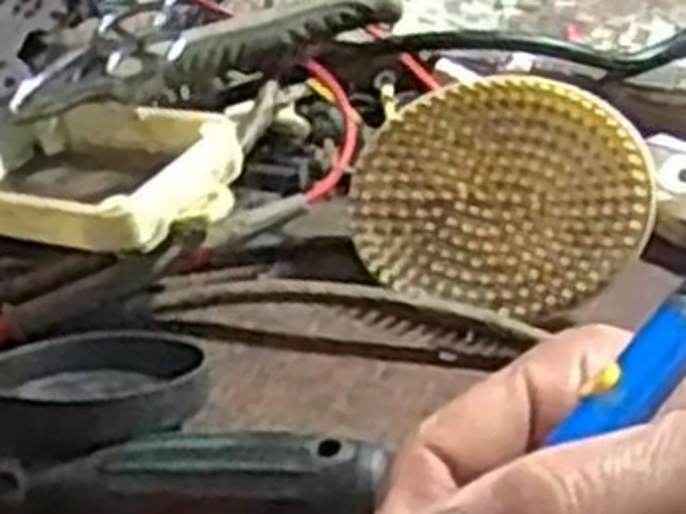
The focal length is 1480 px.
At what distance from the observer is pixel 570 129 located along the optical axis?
1.469 feet

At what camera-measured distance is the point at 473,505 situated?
27.7 centimetres

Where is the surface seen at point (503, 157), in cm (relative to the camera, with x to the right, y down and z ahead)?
(5.0, -3.1, 45.6)

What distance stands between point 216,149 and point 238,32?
53 millimetres

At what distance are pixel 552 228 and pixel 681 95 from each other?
0.090m

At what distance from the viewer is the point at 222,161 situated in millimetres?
461

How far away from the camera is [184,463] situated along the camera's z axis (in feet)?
1.219

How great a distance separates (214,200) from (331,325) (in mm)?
51

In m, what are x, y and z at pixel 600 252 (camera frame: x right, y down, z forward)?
(0.076, -0.001, 0.436)

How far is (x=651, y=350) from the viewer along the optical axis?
12.26 inches

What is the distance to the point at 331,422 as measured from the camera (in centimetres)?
41.9

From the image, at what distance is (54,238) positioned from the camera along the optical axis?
44.6 centimetres

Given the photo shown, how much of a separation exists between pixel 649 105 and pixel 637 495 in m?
0.249

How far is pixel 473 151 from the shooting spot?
457mm

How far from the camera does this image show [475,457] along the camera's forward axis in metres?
0.309

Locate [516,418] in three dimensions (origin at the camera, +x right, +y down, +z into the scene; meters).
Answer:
(0.037, 0.034, 0.311)

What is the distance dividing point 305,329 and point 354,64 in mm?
123
